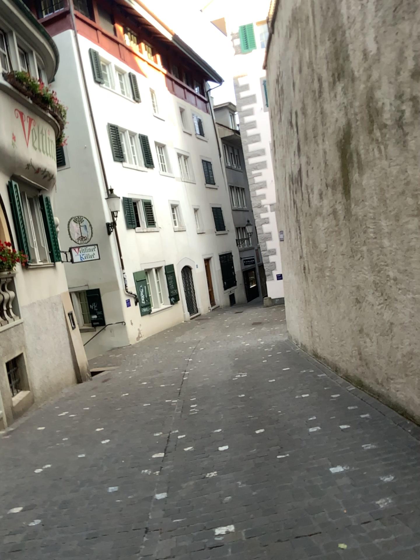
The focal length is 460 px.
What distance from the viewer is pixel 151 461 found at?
13.9ft

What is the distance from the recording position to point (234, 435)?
4.57m

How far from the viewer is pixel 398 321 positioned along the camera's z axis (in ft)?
13.4

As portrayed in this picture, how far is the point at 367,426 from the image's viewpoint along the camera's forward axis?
13.5ft

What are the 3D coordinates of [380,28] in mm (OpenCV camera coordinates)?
(1344, -1922, 3631)

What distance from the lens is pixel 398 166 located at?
358 centimetres

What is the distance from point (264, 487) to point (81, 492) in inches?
60.2

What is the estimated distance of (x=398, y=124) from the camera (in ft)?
11.4

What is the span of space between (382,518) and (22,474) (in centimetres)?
330

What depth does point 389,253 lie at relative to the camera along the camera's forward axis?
4098 millimetres

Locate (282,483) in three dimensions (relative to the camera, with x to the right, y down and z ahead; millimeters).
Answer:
(510, 1461, 3232)

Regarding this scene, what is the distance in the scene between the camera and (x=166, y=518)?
3023 millimetres

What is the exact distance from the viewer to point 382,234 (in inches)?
163

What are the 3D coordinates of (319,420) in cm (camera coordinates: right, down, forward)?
(108, 143, 453)

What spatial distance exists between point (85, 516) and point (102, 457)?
1.33 meters
